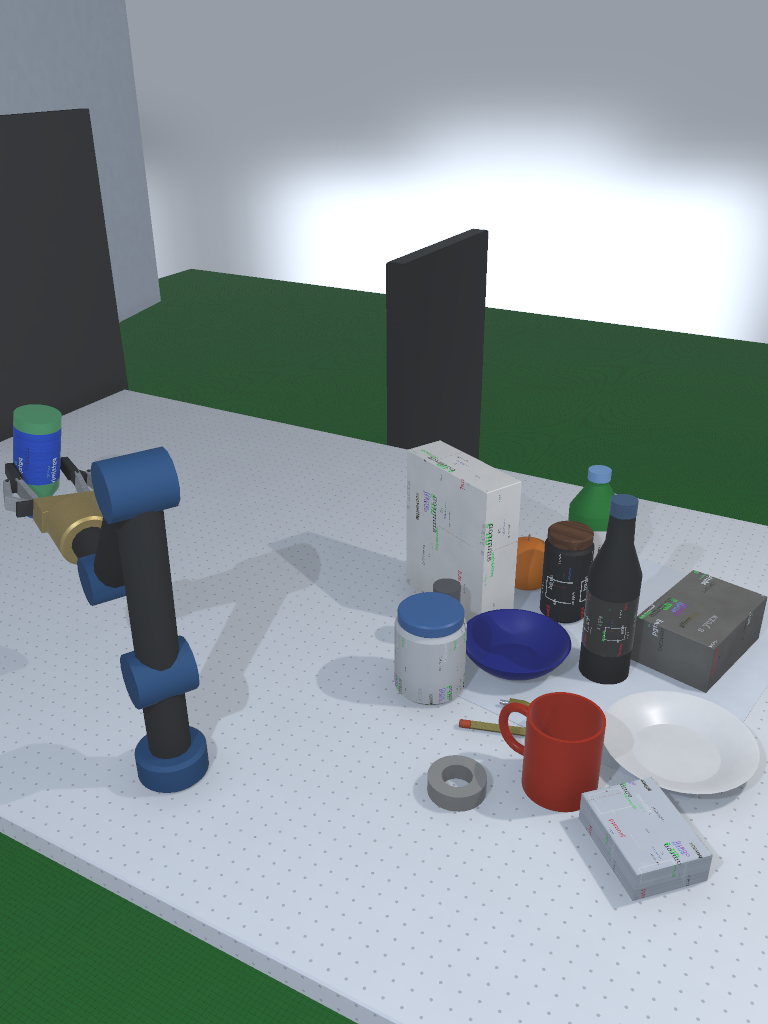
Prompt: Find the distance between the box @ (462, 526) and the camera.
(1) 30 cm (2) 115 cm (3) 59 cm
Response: 2

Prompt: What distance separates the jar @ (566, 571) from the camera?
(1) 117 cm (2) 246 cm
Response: 1

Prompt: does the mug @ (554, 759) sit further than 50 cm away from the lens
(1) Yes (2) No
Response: 1

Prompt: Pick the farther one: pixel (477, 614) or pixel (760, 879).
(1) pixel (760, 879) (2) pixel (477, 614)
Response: 2

